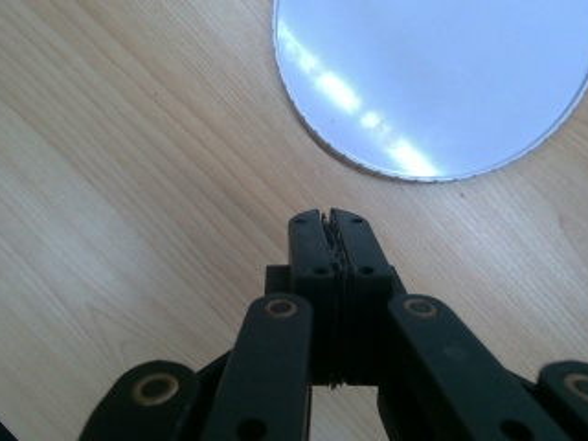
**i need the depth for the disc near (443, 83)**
211mm

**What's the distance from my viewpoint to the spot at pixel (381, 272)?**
82mm

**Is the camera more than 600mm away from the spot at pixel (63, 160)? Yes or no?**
no

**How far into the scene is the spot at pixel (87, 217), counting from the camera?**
242mm

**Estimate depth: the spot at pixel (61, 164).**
241mm

